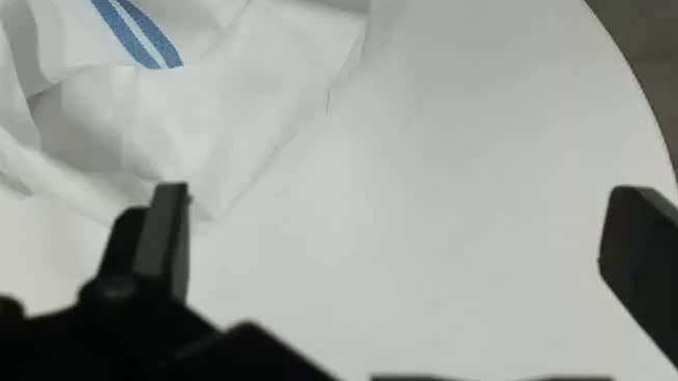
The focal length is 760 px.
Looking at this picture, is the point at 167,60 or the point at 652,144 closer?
the point at 167,60

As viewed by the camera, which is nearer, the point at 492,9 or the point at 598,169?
the point at 492,9

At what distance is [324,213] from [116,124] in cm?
17.7

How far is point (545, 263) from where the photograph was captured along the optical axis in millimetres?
620

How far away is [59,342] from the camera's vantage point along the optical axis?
0.108 meters

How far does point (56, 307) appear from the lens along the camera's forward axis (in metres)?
0.584

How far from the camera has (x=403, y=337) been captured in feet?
2.083

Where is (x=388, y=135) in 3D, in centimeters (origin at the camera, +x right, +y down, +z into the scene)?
(3.5, -4.1, 56.4)

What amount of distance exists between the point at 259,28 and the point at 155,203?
343mm

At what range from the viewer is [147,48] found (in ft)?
1.426

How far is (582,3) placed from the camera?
54.6 cm

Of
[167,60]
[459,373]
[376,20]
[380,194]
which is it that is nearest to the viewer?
[167,60]

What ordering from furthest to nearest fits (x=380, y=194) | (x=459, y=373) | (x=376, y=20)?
(x=459, y=373), (x=380, y=194), (x=376, y=20)

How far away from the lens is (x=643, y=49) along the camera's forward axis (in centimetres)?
141.9

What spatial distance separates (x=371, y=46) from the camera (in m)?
0.535

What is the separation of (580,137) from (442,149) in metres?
0.101

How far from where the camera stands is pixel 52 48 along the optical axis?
1.401 ft

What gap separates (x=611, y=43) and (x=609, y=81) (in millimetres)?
27

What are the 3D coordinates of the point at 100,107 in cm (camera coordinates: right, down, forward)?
(-15.5, -5.3, 47.6)

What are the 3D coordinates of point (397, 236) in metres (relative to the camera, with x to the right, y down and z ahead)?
(0.043, 0.035, 0.597)

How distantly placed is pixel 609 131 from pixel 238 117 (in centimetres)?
28.1

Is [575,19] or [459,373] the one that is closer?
[575,19]

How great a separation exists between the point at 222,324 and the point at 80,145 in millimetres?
203
